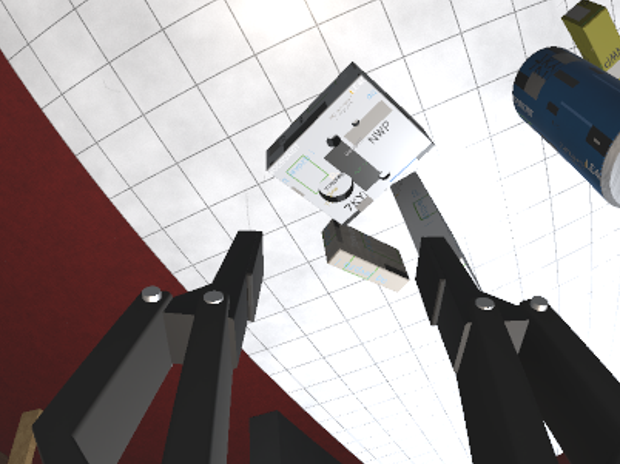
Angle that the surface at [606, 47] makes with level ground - 0°
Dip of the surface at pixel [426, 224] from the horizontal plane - 90°
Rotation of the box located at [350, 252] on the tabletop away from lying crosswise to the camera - 33°
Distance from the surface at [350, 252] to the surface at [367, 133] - 9 cm
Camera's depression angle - 52°
